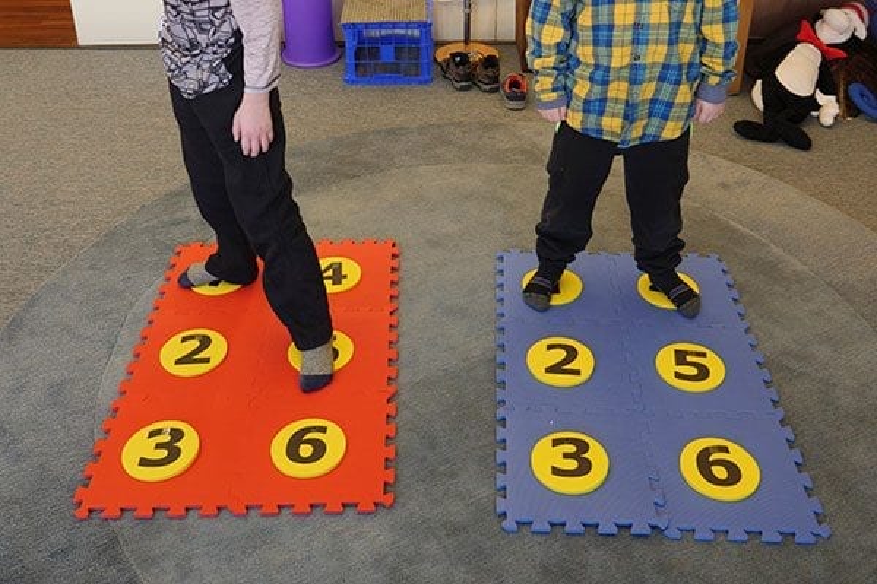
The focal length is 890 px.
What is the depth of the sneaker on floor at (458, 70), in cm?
270.7
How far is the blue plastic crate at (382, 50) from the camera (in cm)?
275.0
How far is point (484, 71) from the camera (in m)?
2.688
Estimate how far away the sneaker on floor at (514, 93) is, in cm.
261.5
